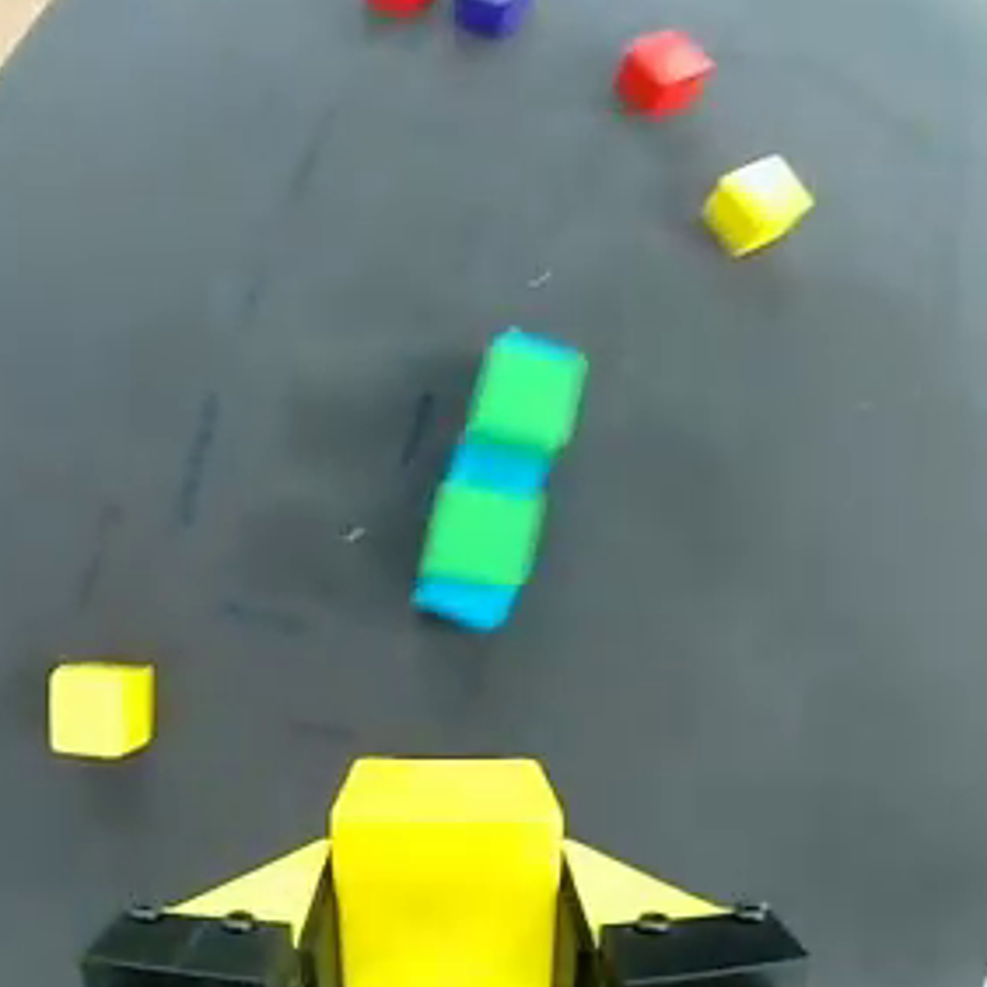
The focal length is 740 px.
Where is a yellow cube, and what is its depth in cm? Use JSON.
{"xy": [103, 698], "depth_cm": 24.9}
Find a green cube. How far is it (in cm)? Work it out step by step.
Position in the image: (530, 379)
Edge pixels: (481, 380), (579, 405)
Apparent size = √((579 - 481)² + (405 - 380)²) = 101 px
Physical size ≈ 3.3 cm
Depth = focal length · physical size / apparent size = 740 · 3.3 / 101 = 24.2 cm
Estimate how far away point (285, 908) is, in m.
0.09
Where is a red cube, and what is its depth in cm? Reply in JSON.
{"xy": [663, 68], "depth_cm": 27.8}
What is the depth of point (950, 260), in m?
0.31
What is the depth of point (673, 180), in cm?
30.5
